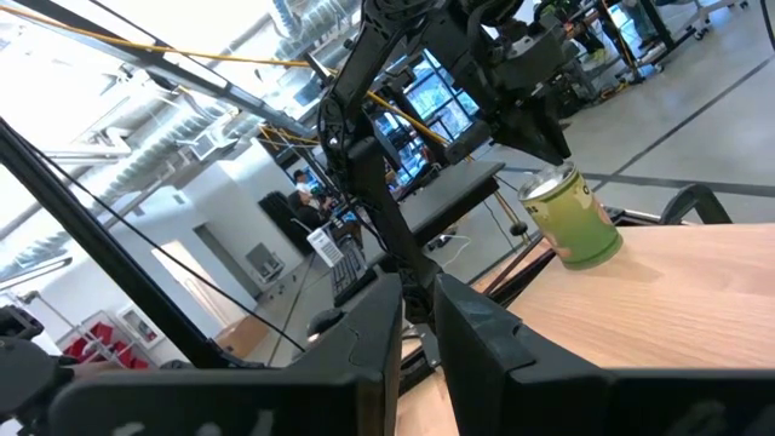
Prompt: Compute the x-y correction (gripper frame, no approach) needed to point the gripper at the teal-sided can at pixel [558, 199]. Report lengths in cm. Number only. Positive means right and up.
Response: [+16.9, -6.6]

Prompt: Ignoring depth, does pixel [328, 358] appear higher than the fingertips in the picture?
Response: no

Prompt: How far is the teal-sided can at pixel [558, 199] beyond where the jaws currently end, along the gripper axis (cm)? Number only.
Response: 28.9

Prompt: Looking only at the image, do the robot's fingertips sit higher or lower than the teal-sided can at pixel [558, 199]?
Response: lower

